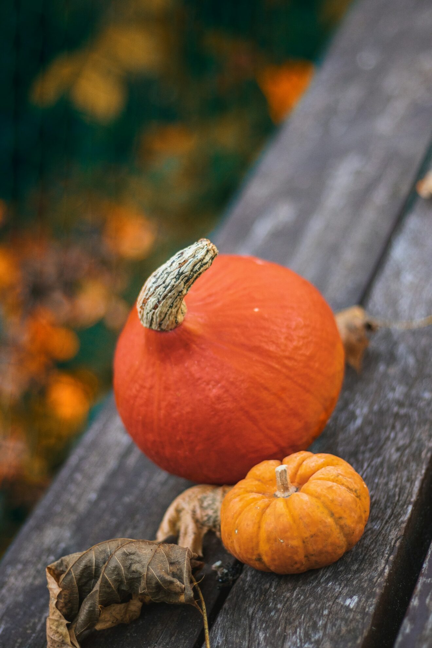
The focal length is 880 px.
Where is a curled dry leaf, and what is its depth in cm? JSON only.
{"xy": [193, 516], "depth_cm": 58.3}
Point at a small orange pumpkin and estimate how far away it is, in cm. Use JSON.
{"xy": [295, 513], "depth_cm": 50.8}
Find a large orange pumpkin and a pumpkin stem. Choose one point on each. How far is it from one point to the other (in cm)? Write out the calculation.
Large orange pumpkin: at (226, 365), depth ≈ 56.4 cm
Pumpkin stem: at (173, 286), depth ≈ 52.6 cm
Offset in the image plane ≈ 5.9 cm
Depth offset = 56.4 - 52.6 = 3.8 cm
Total distance = √(offset in the image plane² + depth offset²) = √(5.9² + 3.8²) = 7.0 cm
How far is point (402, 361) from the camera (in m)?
0.66
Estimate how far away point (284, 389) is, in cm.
57.0
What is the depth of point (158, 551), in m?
0.53
